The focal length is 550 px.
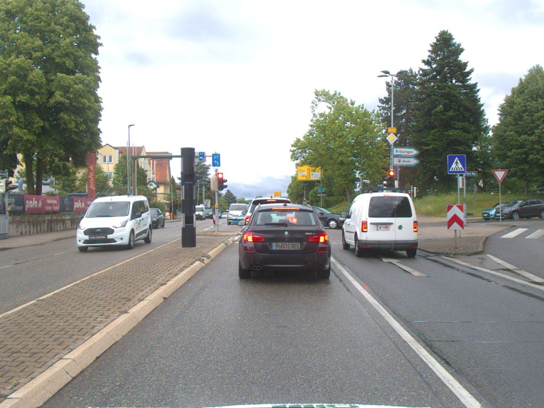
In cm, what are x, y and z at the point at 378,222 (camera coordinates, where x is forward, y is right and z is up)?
(1527, 298, -50)

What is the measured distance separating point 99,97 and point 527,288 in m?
42.6

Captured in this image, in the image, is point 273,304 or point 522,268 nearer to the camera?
point 273,304

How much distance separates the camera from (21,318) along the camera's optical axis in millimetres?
6778

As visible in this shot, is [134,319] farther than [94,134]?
No

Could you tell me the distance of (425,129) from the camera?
66198mm

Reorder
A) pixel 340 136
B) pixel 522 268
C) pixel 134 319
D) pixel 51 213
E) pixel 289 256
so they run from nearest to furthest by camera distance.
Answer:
pixel 134 319 < pixel 289 256 < pixel 522 268 < pixel 51 213 < pixel 340 136

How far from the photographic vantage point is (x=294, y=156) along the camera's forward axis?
211 ft

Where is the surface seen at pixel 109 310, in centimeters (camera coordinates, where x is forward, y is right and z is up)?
(727, -212, -134)

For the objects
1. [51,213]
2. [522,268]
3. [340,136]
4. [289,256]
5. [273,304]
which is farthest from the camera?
[340,136]

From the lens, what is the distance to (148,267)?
11948 mm

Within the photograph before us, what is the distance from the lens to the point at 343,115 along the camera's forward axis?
60704 mm

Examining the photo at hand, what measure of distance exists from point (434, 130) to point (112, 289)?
6079 centimetres

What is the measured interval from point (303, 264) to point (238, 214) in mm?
33241

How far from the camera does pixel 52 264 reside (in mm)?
14988

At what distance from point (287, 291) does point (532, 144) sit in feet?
175

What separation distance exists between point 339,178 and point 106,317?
179 ft

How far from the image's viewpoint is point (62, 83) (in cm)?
4062

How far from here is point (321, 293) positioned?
943cm

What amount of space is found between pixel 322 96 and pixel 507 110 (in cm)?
1992

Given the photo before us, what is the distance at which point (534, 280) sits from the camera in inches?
434

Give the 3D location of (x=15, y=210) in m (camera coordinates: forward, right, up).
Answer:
(28.01, -12.89, -0.33)

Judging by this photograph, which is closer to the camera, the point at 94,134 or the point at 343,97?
the point at 94,134
